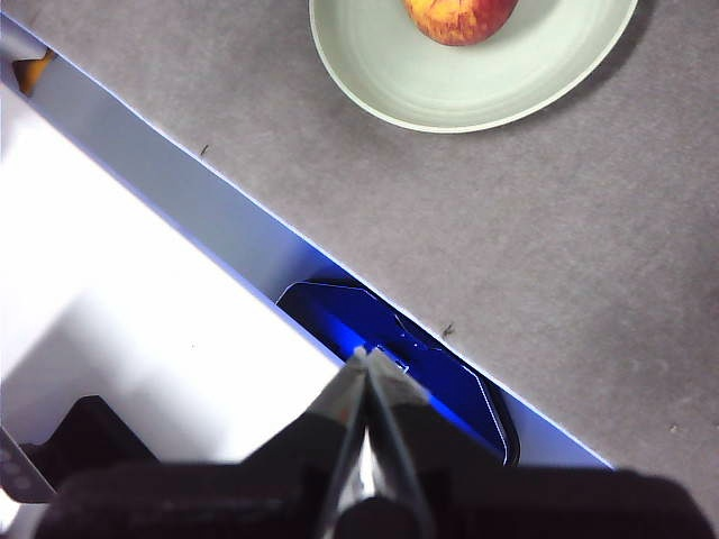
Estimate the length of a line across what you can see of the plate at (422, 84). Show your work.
True span ≈ 16.0 cm
Edge pixels: (325, 66), (595, 66)
Span in the image = 595 - 325 = 270 px
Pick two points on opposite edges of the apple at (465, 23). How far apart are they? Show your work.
True span ≈ 5.1 cm
Edge pixels: (415, 23), (504, 23)
Span in the image = 504 - 415 = 89 px
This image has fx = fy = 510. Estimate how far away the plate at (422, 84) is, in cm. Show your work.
Distance = focal length × true span / span in the image = 510 × 16.0 / 270 = 30.2 cm
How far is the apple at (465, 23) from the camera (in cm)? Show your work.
Distance = focal length × true span / span in the image = 510 × 5.1 / 89 = 29.2 cm
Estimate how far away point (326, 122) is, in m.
0.347
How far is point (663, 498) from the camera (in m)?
0.055
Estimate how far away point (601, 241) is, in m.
0.287
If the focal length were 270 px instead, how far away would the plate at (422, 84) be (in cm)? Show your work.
Distance = focal length × true span / span in the image = 270 × 16.0 / 270 = 16.0 cm
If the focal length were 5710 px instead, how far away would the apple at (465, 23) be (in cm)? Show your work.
Distance = focal length × true span / span in the image = 5710 × 5.1 / 89 = 327.2 cm
